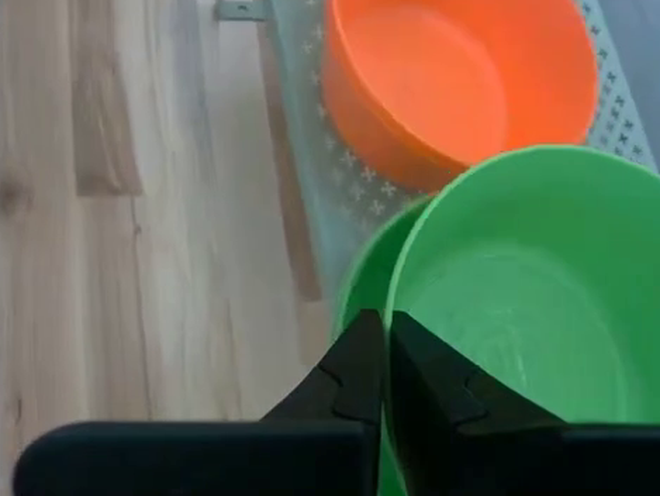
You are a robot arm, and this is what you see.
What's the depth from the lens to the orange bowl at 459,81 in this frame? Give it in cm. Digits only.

21.7

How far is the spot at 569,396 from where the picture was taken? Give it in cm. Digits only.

14.9

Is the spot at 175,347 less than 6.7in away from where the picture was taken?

No

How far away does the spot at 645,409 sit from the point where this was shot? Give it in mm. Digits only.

148

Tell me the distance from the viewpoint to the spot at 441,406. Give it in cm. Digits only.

6.4

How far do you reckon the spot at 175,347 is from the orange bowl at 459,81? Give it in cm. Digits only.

22.5

